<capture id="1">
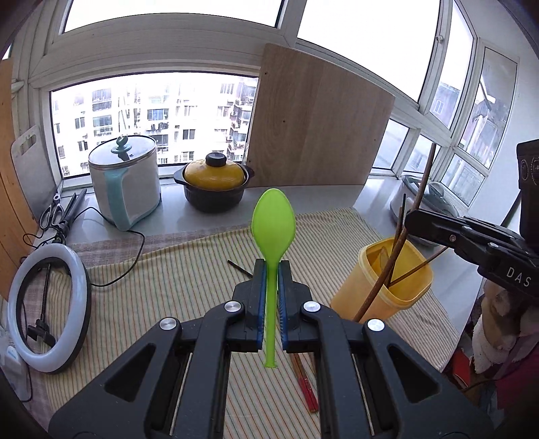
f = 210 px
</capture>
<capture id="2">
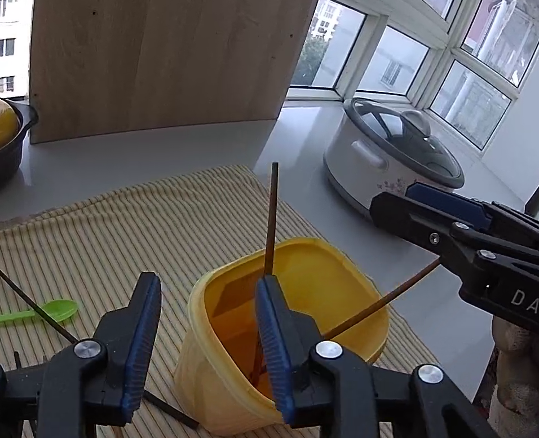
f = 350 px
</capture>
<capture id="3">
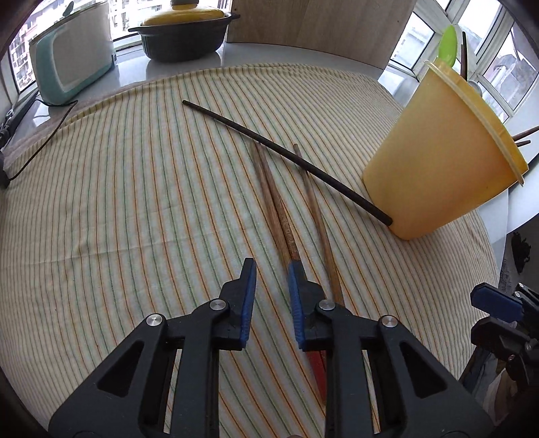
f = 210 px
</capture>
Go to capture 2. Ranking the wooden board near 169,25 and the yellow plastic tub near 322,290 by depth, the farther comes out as the wooden board.
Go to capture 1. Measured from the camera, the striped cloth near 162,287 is 30.1 centimetres away.
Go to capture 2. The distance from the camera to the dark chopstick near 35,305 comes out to 26.4 centimetres.
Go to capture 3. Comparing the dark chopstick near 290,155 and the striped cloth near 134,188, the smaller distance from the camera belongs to the striped cloth.
